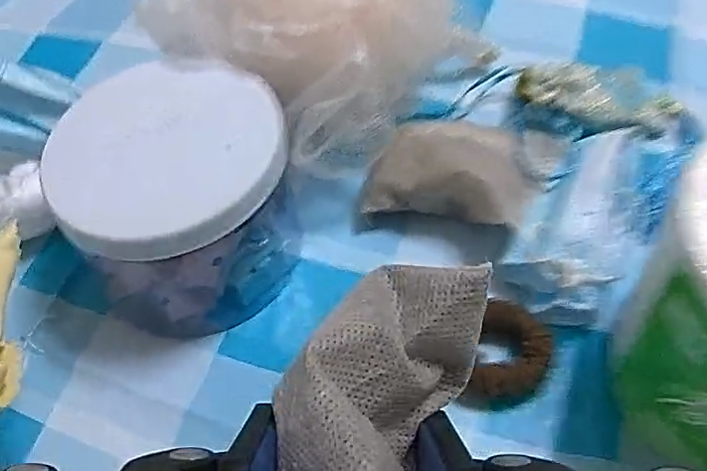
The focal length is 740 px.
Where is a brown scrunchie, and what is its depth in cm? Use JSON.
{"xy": [506, 324], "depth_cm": 29.0}
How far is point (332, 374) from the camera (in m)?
0.132
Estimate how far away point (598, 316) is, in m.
0.298
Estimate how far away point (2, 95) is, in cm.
32.1
